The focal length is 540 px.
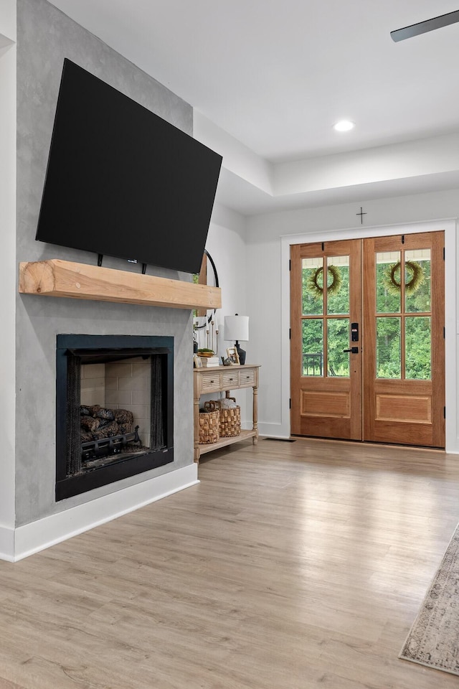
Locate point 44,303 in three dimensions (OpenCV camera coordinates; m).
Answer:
(-0.89, -0.19, 2.61)

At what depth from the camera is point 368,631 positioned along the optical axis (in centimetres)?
183

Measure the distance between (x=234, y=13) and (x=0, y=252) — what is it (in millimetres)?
1692

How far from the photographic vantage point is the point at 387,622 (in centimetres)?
189

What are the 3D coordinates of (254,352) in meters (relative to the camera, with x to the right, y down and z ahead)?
(0.27, 0.09, 5.86)

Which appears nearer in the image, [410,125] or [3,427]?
[3,427]

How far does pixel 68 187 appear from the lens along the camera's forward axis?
8.59ft

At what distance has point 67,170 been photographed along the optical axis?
259 cm

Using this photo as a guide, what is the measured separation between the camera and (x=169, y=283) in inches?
126

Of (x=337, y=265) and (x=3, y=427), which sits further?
(x=337, y=265)

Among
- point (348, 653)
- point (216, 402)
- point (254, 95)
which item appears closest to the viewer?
point (348, 653)

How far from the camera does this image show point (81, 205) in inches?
106

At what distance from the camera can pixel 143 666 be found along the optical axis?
163 centimetres

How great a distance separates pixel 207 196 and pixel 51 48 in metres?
1.33

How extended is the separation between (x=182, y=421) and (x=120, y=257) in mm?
1256

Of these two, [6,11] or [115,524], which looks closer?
[6,11]

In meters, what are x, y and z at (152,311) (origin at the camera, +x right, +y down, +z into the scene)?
(-0.48, -0.21, 3.41)

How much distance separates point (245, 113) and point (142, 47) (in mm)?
1089

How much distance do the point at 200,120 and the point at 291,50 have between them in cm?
104

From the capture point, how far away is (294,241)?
5652 mm

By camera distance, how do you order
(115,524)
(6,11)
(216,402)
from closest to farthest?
(6,11) < (115,524) < (216,402)

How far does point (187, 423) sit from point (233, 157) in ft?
7.15

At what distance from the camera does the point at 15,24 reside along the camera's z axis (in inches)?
95.9
